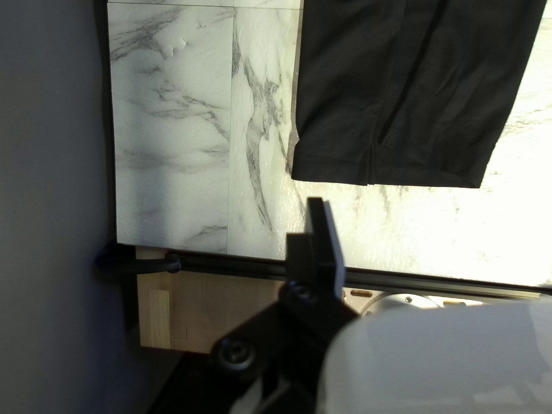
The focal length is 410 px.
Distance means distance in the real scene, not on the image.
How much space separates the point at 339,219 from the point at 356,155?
0.086m

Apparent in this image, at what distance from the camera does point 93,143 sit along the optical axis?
527mm

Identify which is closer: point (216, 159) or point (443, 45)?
point (443, 45)

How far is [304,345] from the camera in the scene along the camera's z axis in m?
0.097

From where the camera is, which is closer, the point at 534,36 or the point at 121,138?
the point at 534,36

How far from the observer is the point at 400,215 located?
52.2cm

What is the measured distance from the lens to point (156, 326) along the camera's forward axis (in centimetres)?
61.7

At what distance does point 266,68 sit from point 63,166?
0.263 meters

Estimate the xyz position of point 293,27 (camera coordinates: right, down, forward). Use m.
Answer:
(0.020, -0.208, 0.485)

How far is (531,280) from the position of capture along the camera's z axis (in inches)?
20.43

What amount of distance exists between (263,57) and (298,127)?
9.3 cm

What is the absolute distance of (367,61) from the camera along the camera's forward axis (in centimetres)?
47.5

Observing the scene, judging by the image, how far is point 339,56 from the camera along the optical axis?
47.7cm

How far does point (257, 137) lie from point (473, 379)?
47.5 cm

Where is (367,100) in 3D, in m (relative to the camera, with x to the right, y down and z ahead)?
(0.105, -0.123, 0.483)

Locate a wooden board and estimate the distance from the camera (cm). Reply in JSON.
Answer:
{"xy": [207, 307], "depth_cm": 59.8}

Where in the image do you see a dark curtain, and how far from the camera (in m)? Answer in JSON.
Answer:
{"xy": [1, 192], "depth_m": 0.391}

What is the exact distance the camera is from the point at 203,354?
640 mm
